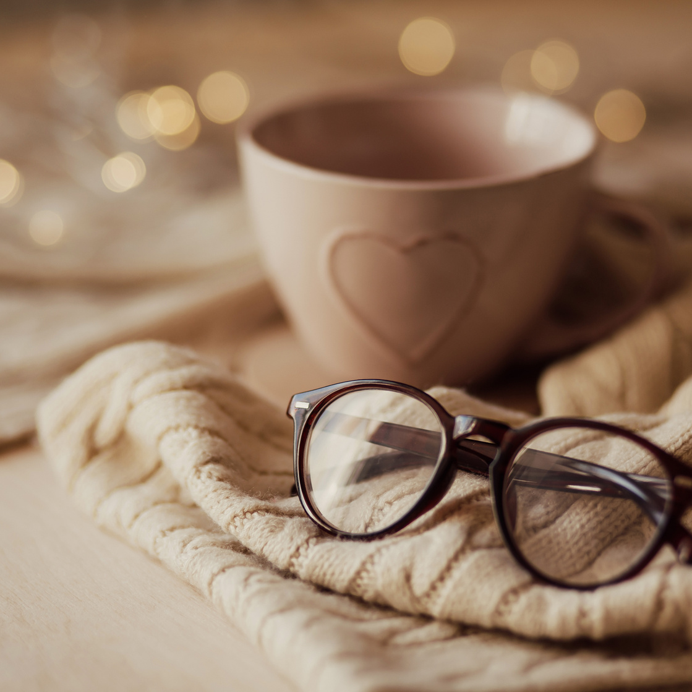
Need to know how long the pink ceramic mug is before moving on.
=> ~0.153 meters.
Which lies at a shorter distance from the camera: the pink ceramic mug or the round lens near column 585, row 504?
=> The round lens.
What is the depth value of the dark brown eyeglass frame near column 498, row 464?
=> ~0.311 meters.
